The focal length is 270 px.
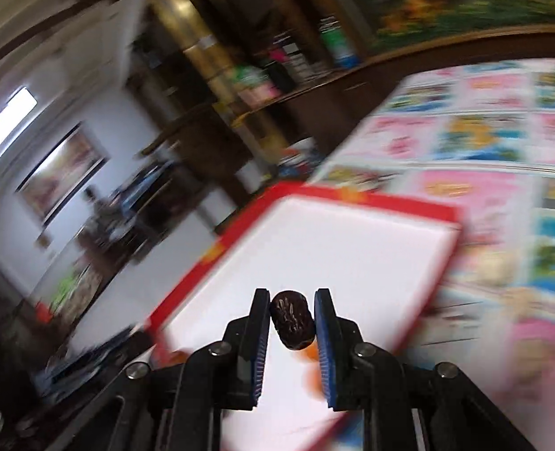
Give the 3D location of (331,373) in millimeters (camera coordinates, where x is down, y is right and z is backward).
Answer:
(44, 16, -72)

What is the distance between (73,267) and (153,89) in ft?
10.521

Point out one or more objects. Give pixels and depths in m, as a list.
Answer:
- tray (337, 247): 0.257 m
- dark red date (292, 324): 0.111 m
- patterned tablecloth (515, 145): 0.208 m

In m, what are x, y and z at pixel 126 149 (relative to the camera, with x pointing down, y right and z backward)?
(-1.354, -2.703, -4.239)

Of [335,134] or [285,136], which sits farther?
[285,136]

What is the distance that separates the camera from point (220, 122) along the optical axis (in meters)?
2.919

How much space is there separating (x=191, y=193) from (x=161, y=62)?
2000 millimetres

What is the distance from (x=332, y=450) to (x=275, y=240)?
235mm

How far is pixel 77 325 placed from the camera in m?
3.235

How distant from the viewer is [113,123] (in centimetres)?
404.6

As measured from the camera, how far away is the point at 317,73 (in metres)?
1.498

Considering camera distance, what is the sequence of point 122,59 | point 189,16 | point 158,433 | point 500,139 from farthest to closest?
point 122,59
point 189,16
point 500,139
point 158,433

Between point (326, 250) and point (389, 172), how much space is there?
0.455 feet

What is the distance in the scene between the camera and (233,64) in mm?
1802

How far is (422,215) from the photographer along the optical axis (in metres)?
0.210

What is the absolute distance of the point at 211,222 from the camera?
4.005ft

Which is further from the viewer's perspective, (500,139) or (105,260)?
(105,260)

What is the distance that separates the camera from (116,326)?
7.917ft
